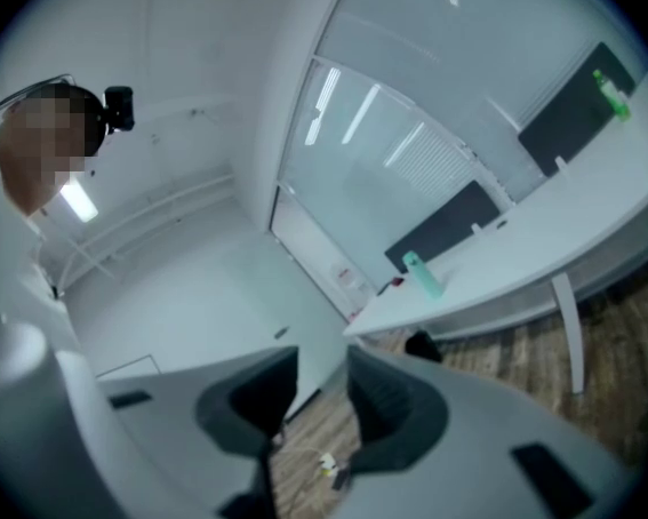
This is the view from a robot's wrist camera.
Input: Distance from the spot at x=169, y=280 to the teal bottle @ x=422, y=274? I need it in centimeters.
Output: 293.2 cm.
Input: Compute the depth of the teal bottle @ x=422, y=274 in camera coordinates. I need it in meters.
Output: 0.665 m.
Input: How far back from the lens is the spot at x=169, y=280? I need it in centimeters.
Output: 193.8 cm.
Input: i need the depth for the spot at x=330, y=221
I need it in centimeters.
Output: 163.7 cm.
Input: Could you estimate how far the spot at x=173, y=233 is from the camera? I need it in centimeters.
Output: 227.3 cm.
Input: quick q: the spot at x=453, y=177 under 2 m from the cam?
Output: Yes.
